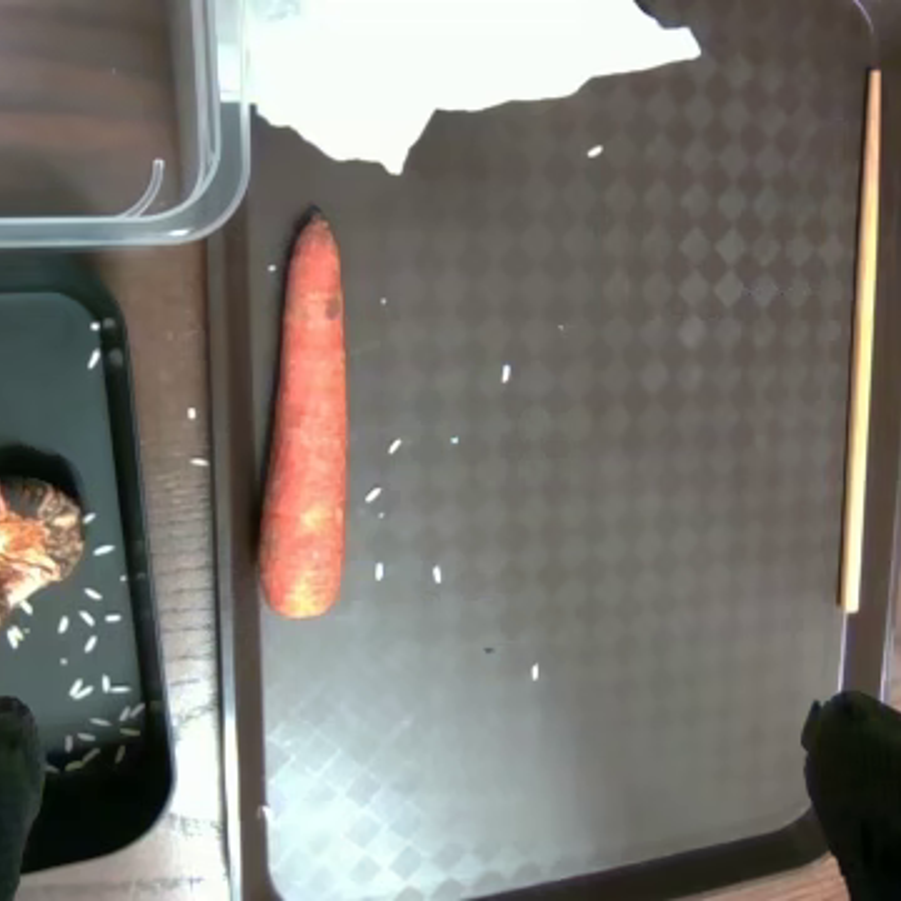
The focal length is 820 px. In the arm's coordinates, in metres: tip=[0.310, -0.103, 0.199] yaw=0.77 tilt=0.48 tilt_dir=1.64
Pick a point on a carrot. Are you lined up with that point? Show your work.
Carrot: at (306, 486)
Spot straight below the gripper: (245, 492)
Offset right in the picture ≈ 0.018 m
Offset up in the picture ≈ 0.005 m
Picture right, in the arm's axes = (cos(yaw), sin(yaw)) = (cos(0.77), sin(0.77)) = (0.718, 0.696)
Picture up, in the arm's axes = (-sin(yaw), cos(yaw)) = (-0.696, 0.718)
Move = offset right · picture right + offset up · picture up = 0.018 · (0.718, 0.696) + 0.005 · (-0.696, 0.718) = (0.009, 0.016) m
New position = tip + move = (0.310, -0.103) + (0.009, 0.016) = (0.319, -0.087) m
Length of the move = √(0.009² + 0.016²) = 0.018 m
Lined up (within 0.02 m)? 0.018 < 0.02, so yes
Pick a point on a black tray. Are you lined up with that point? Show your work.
Black tray: at (516, 727)
Spot straight below the gripper: (245, 492)
Offset right in the picture ≈ 0.109 m
Offset up in the picture ≈ -0.102 m
Picture right, in the arm's axes = (cos(yaw), sin(yaw)) = (cos(0.77), sin(0.77)) = (0.718, 0.696)
Picture up, in the arm's axes = (-sin(yaw), cos(yaw)) = (-0.696, 0.718)
Move = offset right · picture right + offset up · picture up = 0.109 · (0.718, 0.696) + (-0.102) · (-0.696, 0.718) = (0.149, 0.003) m
New position = tip + move = (0.310, -0.103) + (0.149, 0.003) = (0.459, -0.100) m
Length of the move = √(0.149² + 0.003²) = 0.149 m
Lined up (within 0.02 m)? 0.149 ≥ 0.02, so no
